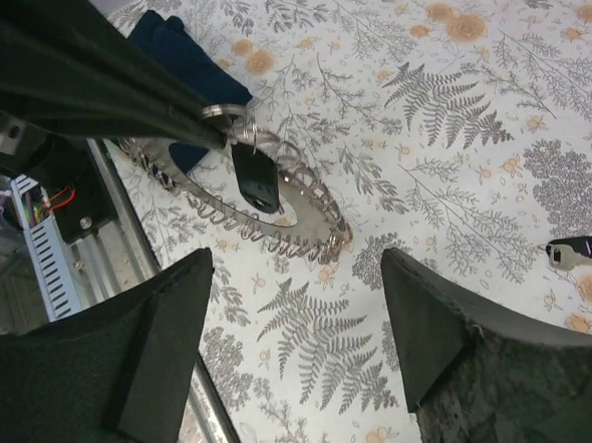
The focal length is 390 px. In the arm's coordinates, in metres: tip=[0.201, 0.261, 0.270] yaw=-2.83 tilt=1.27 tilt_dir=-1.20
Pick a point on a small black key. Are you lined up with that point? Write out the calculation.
Small black key: at (257, 171)
Going straight down, the gripper lands at: (350, 325)
Gap right in the image ≈ -0.019 m
Gap up in the image ≈ 0.040 m
Image right, in the arm's axes = (cos(yaw), sin(yaw)) = (cos(-2.83), sin(-2.83)) = (-0.952, -0.307)
Image up, in the arm's axes = (-sin(yaw), cos(yaw)) = (0.307, -0.952)
Move = gap right × image right + gap up × image up = -0.019 × (-0.952, -0.307) + 0.040 × (0.307, -0.952) = (0.030, -0.032) m
Target = tip + move = (0.201, 0.261) + (0.030, -0.032) = (0.231, 0.229) m
Length of the move = √(0.030² + (-0.032)²) = 0.044 m
Lined up (within 0.02 m)? 0.044 ≥ 0.02, so no
